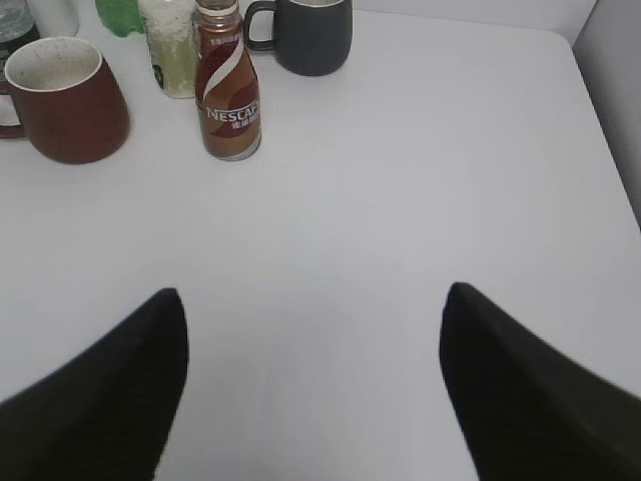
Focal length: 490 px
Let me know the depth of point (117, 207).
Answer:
42.6 cm
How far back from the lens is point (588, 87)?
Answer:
61.5 cm
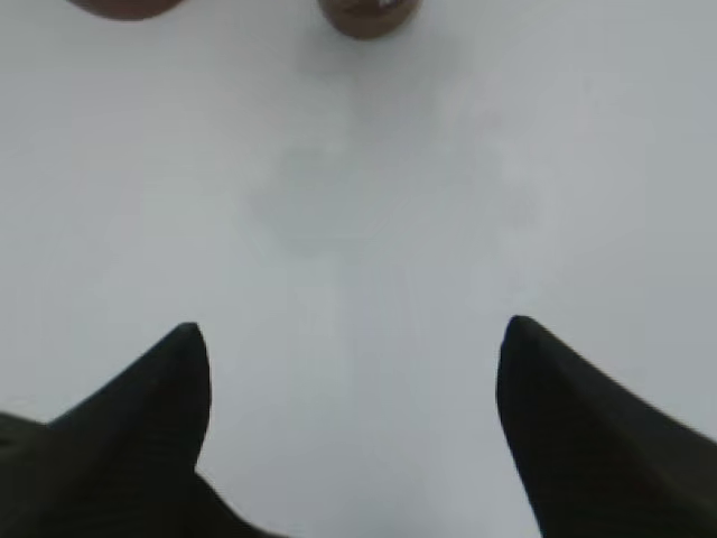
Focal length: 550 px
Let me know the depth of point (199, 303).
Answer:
29.8 cm
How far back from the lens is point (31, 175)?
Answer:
30.5 cm
